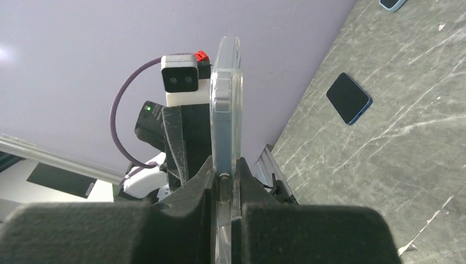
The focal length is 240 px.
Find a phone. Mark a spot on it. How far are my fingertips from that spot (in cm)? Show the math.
Where the fingertips would meet: at (228, 160), depth ≈ 14.9 cm
Phone: at (350, 99), depth ≈ 52.6 cm
Ahead = object depth - fingertip depth = 52.6 - 14.9 = 37.7 cm
Right of the fingertips ≈ 25.6 cm
Down from the fingertips ≈ -8.9 cm
Distance = sqrt(ahead^2 + right^2 + down^2) = sqrt(37.7^2 + 25.6^2 + (-8.9)^2) = 46.4 cm
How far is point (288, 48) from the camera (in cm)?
73.1
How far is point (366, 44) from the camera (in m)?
0.556
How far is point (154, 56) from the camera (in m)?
0.696
